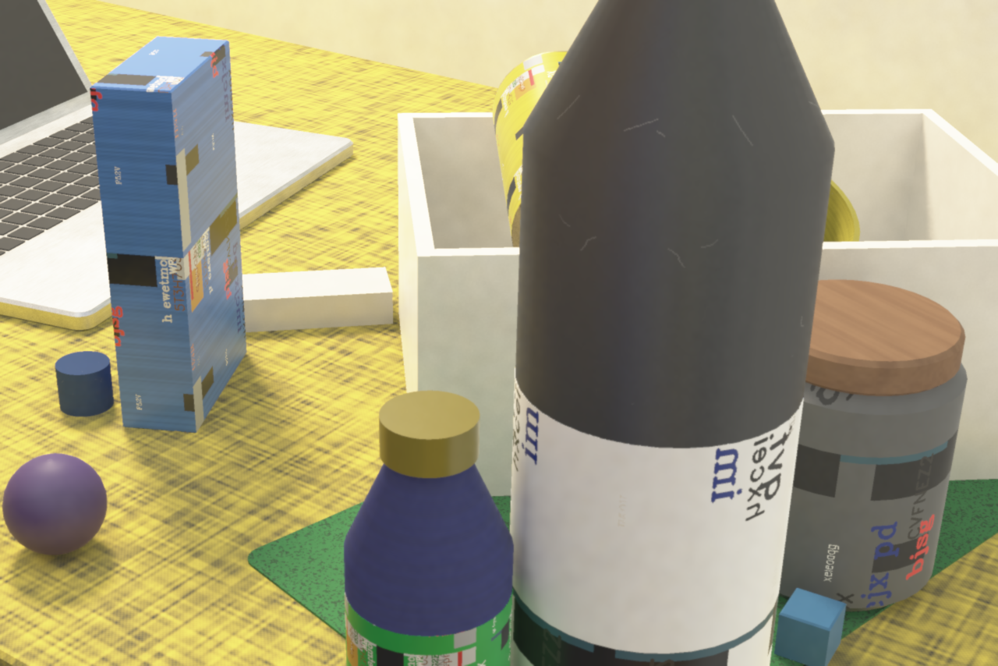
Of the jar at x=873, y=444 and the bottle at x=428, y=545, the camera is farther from the jar.
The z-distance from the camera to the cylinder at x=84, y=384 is 73.4 cm.
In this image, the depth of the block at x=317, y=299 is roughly 83.3 cm.
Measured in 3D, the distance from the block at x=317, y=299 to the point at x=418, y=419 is 40.6 cm.
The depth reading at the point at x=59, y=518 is 61.0 cm.
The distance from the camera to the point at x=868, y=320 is 59.0 cm.
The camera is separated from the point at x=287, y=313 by 83.3 cm.
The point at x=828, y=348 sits 56.6 cm from the camera.
